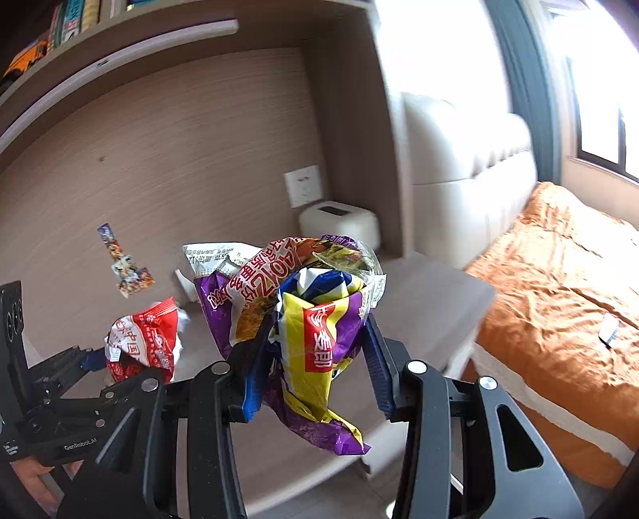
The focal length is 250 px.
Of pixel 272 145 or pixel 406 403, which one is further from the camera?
pixel 272 145

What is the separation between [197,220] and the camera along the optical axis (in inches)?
17.72

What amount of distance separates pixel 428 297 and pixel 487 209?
1.895ft

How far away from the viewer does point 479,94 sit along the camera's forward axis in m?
0.852

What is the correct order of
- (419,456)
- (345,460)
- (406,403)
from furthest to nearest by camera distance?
(345,460) → (406,403) → (419,456)

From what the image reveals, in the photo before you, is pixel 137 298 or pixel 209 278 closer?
pixel 209 278

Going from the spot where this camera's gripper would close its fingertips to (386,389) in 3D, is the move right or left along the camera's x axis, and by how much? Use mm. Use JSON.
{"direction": "right", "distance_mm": 20}

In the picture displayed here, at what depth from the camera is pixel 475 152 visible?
625 millimetres

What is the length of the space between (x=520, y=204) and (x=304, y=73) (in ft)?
4.093

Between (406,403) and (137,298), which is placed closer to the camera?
(406,403)

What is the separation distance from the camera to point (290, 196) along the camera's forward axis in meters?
0.545

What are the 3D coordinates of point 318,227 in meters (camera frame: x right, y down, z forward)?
(0.000, -0.072, 0.508)

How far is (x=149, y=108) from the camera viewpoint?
0.310 m

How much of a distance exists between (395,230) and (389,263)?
6.8 cm

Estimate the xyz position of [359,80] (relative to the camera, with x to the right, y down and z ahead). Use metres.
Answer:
(0.074, -0.329, 0.349)

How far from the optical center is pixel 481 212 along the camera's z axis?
2.222ft

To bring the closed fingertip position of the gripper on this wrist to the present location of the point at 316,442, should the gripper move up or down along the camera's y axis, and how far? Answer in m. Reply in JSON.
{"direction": "down", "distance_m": 0.044}

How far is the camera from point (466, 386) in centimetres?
6.6

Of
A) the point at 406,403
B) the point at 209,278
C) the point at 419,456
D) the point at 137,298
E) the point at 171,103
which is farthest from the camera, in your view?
the point at 137,298

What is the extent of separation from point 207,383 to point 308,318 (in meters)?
0.041

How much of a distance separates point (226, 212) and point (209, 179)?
0.259 feet

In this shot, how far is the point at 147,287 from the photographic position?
0.427m

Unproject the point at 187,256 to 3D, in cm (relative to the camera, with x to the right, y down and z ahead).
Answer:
(-7.0, -0.3, 11.9)

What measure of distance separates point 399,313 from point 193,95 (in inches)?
21.39

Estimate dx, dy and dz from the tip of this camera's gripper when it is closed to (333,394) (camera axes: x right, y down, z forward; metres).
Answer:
(0.017, 0.122, 0.135)

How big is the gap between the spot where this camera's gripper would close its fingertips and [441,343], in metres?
0.243

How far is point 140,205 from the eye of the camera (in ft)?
1.218
